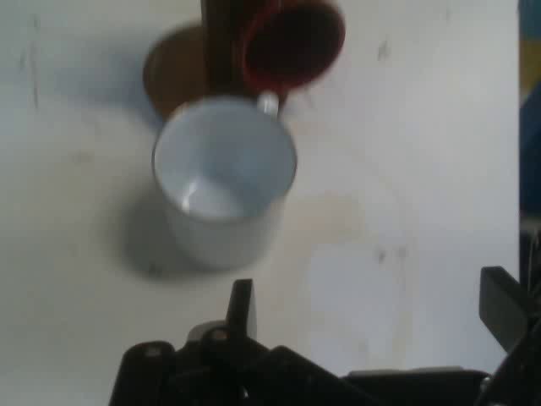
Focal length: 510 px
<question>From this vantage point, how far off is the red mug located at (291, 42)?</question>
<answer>50.2 centimetres</answer>
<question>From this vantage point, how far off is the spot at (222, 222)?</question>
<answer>36.0 centimetres</answer>
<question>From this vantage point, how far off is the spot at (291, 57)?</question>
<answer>50.2 centimetres</answer>
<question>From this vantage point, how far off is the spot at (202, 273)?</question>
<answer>43.7 centimetres</answer>
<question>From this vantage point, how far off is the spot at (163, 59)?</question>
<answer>52.1 centimetres</answer>
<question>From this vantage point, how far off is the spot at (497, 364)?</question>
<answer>42.3 centimetres</answer>
